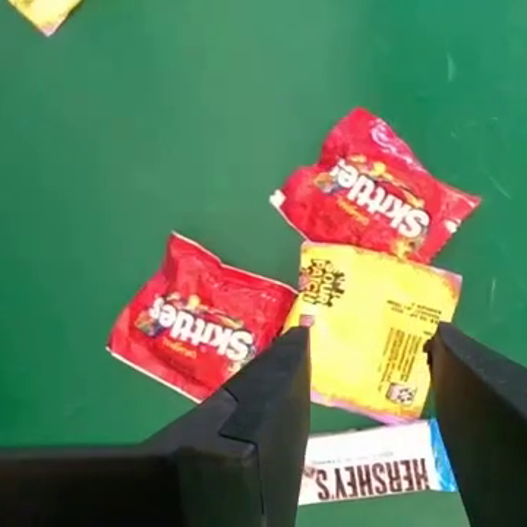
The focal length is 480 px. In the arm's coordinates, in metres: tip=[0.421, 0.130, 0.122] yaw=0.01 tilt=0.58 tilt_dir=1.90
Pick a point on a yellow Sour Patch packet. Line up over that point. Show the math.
Yellow Sour Patch packet: pixel (375, 300)
Where the gripper would land: (403, 350)
Offset right in the picture ≈ -0.013 m
Offset up in the picture ≈ 0.023 m
Picture right, in the arm's axes = (cos(yaw), sin(yaw)) = (cos(0.01), sin(0.01)) = (1.000, 0.010)
Picture up, in the arm's axes = (-sin(yaw), cos(yaw)) = (-0.010, 1.000)
Move = offset right × picture right + offset up × picture up = -0.013 × (1.000, 0.010) + 0.023 × (-0.010, 1.000) = (-0.013, 0.023) m
New position = tip + move = (0.421, 0.130) + (-0.013, 0.023) = (0.408, 0.153) m
Length of the move = √((-0.013)² + 0.023²) = 0.026 m
Lined up to begin with (within 0.02 m)? 0.026 ≥ 0.02, so no
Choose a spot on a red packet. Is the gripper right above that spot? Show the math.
Red packet: pixel (202, 316)
Where the gripper would land: (403, 350)
Offset right in the picture ≈ -0.099 m
Offset up in the picture ≈ 0.016 m
Picture right, in the arm's axes = (cos(yaw), sin(yaw)) = (cos(0.01), sin(0.01)) = (1.000, 0.010)
Picture up, in the arm's axes = (-sin(yaw), cos(yaw)) = (-0.010, 1.000)
Move = offset right × picture right + offset up × picture up = -0.099 × (1.000, 0.010) + 0.016 × (-0.010, 1.000) = (-0.099, 0.015) m
New position = tip + move = (0.421, 0.130) + (-0.099, 0.015) = (0.322, 0.145) m
Length of the move = √((-0.099)² + 0.015²) = 0.100 m
Lined up (within 0.02 m)? 0.100 ≥ 0.02, so no
